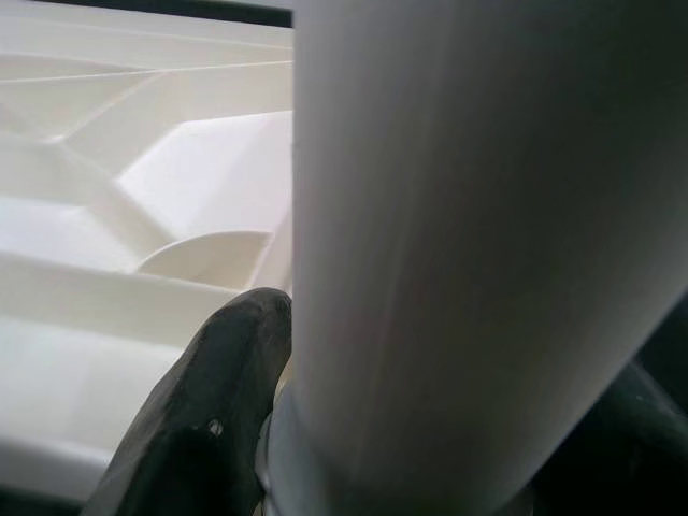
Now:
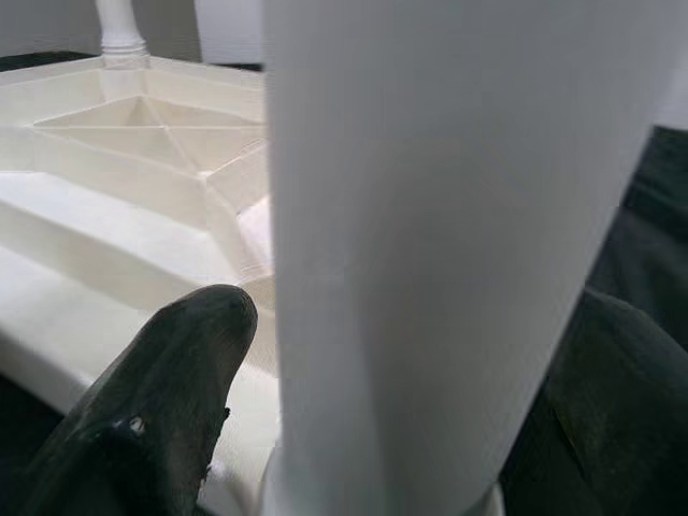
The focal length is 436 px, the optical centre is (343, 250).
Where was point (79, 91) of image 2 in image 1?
out of view
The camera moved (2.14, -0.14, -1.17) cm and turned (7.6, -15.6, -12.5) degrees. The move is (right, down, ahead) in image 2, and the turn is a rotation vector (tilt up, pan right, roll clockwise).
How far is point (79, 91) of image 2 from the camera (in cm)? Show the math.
Match in image 1: out of view, so can't triangulate
Estimated depth ≈ 39.9 cm
